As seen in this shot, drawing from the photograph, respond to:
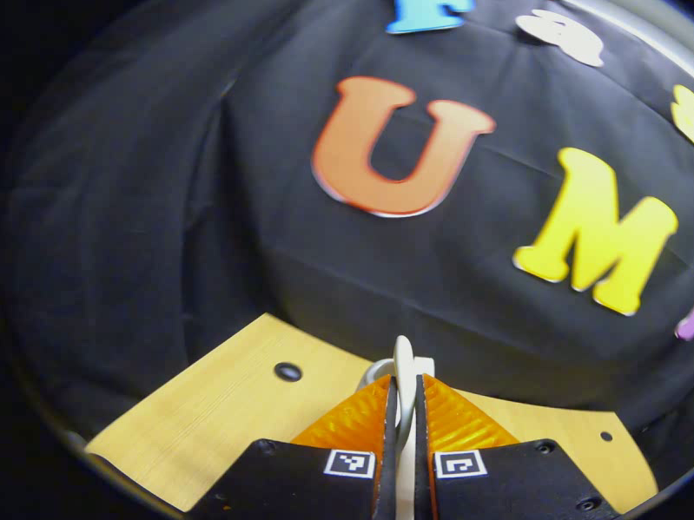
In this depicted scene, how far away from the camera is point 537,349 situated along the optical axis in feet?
1.44

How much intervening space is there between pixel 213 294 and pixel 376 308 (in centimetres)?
39.4

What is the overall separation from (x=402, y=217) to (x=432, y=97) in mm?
259

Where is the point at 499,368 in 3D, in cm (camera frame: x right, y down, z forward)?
(30.8, 26.8, 47.7)

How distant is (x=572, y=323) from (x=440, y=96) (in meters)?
0.57

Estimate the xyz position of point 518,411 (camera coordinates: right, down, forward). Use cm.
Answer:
(36.6, 40.5, 45.1)

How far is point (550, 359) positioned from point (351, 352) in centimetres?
44.0

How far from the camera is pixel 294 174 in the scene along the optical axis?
19.68 inches

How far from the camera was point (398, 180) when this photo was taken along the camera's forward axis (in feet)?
1.47

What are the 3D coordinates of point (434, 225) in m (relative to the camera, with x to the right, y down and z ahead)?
(0.148, -0.068, 0.449)

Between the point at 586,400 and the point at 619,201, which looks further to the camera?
the point at 586,400

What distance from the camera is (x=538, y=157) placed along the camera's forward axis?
36.2 centimetres

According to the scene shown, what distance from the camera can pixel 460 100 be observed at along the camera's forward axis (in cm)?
38.0

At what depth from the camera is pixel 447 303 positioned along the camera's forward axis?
476 mm

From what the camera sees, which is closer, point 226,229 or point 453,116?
point 453,116

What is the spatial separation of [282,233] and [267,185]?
0.367ft

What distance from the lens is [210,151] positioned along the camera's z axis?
19.16 inches

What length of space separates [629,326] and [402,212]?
0.60 meters

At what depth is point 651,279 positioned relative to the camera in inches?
12.42

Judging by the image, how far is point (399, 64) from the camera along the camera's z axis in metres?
0.39

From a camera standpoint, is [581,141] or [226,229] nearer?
[581,141]
